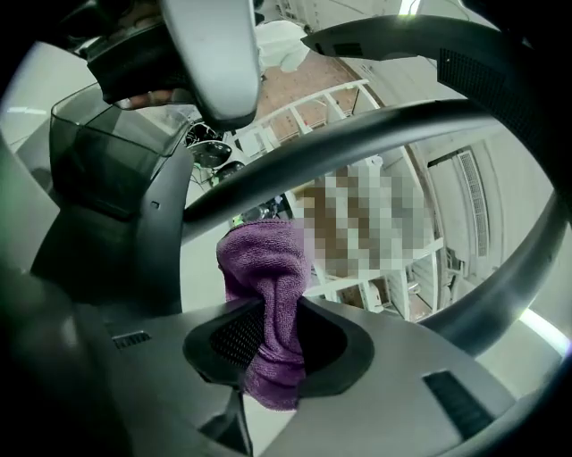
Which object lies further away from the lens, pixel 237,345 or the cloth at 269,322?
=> The cloth at 269,322
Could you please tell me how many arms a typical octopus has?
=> A typical octopus has eight arms.
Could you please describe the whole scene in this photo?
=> A wide-angle camera looks past the dark and grey parts of a gripper, with a purple cloth between its black jaws. Behind it is a bright indoor space with white shelving or partitions, a reddish-brown floor area and ceiling lights. Part of the background is pixelated, and some fingers are visible near the upper left.
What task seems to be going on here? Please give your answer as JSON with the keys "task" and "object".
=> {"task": "holding or moving a cloth with a gripper", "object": "purple cloth"}
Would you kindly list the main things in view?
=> I can see a purple cloth, black and grey gripper parts, some fingers, white shelving or partitions, a reddish-brown floor area and bright lights.
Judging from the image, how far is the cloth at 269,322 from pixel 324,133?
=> Roughly 18.4 centimeters
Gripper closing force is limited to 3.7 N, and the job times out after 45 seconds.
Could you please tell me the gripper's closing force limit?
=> 3.7 N
